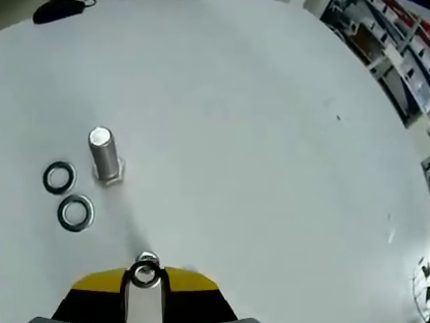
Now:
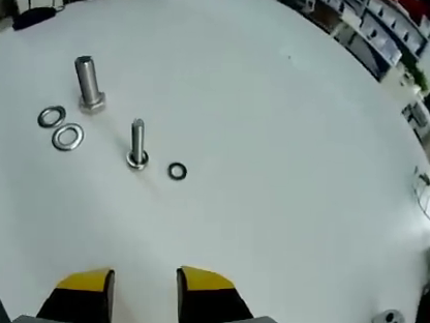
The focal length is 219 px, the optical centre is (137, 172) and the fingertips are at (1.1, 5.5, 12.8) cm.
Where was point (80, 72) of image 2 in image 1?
[96, 151]
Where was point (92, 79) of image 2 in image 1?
[111, 155]
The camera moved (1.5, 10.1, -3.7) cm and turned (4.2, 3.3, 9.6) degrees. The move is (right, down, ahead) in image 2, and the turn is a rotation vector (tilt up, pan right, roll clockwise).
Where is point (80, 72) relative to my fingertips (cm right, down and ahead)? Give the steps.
Same point in image 1: (96, 151)
Lens distortion: too large to triangulate
Estimated depth ≈ 19.6 cm
Right of the camera ≈ -5.7 cm
Down from the camera ≈ -9.9 cm
From the fingertips = (right, down, depth) - fingertips = (-5.7, -9.9, 19.6) - (1.1, 5.5, 12.8) = (-6.8, -15.4, 6.8) cm
Between the fingers? no
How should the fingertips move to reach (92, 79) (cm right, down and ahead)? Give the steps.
Same point in image 1: (111, 155)
Lens distortion: too large to triangulate
Estimated depth ≈ 20.6 cm
Right of the camera ≈ -4.6 cm
Down from the camera ≈ -9.5 cm
From the fingertips = (right, down, depth) - fingertips = (-4.6, -9.5, 20.6) - (1.1, 5.5, 12.8) = (-5.7, -15.0, 7.8) cm
Between the fingers? no
